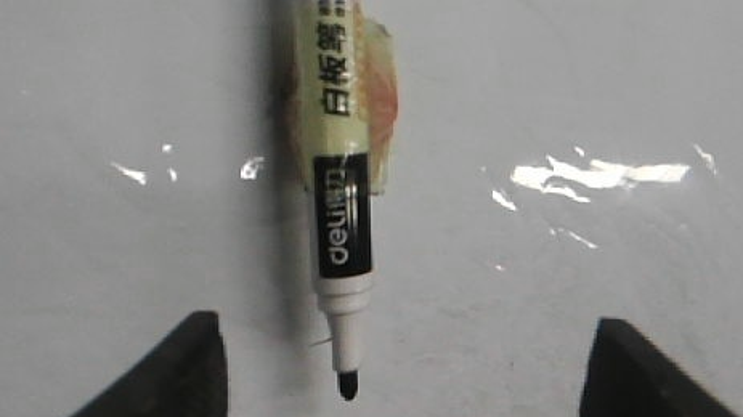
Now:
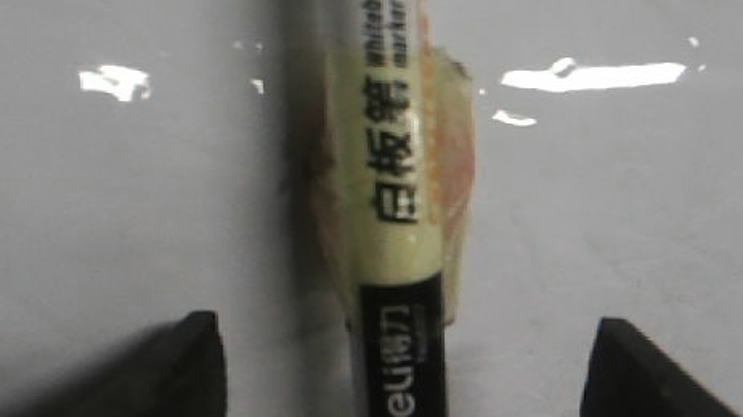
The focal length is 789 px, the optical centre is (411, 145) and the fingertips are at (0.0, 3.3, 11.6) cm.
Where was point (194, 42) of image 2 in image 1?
[214, 13]
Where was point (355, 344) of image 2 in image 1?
[309, 199]
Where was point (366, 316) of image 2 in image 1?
[316, 176]
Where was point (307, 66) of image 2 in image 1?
[286, 32]
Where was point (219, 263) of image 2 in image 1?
[223, 160]
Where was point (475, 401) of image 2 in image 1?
[405, 285]
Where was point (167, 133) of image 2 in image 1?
[193, 71]
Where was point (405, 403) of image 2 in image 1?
[340, 235]
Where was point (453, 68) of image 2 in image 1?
[379, 28]
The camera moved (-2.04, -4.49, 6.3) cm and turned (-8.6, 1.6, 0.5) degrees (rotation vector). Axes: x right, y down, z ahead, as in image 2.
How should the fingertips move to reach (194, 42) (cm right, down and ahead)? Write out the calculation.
In image 1: (214, 13)
Lens distortion: small
Corrected for the turn = (214, 13) rotated by (8.6, -1.6, -0.5) degrees = (181, -112)
Shift in y = -112 − 42 = -154 px
Pixels from centre = -112 − 145 = -257 px
Depth = (focal length × move down − pixels from centre × move ahead) / shift = (789 × (-4.49) − (-257) × 6.3) / (-154) = (-3542.61 − (-1619.1)) / (-154) = -1923.51 / (-154) = 12.5 cm
Right of the camera = (x − centre x) × depth / focal length = (194 − 411) × 12.5 / 789 = -3.4 cm
Down from the camera = (y − centre y) × depth / focal length = (42 − 145) × 12.5 / 789 = -1.6 cm
From the fingertips = (right, down, depth) − fingertips = (-3.4, -1.6, 12.5) − (0.0, 3.3, 11.6) = (-3.4, -4.9, 0.9) cm
Between the fingers? no
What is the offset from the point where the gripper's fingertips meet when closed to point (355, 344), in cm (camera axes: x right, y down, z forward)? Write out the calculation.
In image 1: (309, 199)
Lens distortion: small
Corrected for the turn = (309, 199) rotated by (8.6, -1.6, -0.5) degrees = (286, 81)
Shift in y = 81 − 344 = -263 px
Pixels from centre = 81 − 145 = -64 px
Depth = (focal length × move down − pixels from centre × move ahead) / shift = (789 × (-4.49) − (-64) × 6.3) / (-263) = (-3542.61 − (-403.2)) / (-263) = -3139.41 / (-263) = 11.9 cm
Right of the camera = (x − centre x) × depth / focal length = (355 − 411) × 11.9 / 789 = -0.8 cm
Down from the camera = (y − centre y) × depth / focal length = (344 − 145) × 11.9 / 789 = 3.0 cm
From the fingertips = (right, down, depth) − fingertips = (-0.8, 3.0, 11.9) − (0.0, 3.3, 11.6) = (-0.8, -0.3, 0.3) cm
Between the fingers? yes
